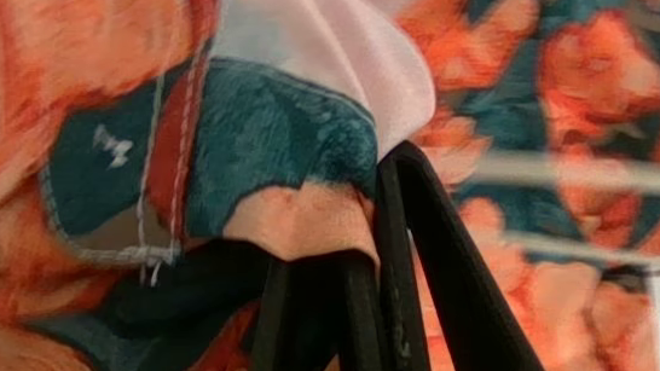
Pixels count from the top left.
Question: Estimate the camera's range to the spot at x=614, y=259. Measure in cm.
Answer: about 36.6 cm

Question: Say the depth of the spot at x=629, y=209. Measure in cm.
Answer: about 37.2 cm

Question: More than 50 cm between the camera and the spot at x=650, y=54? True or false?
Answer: false

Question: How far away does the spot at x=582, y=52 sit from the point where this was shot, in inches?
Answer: about 13.8 in

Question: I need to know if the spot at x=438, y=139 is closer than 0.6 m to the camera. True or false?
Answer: true

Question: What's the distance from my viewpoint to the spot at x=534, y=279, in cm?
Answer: about 34.6 cm

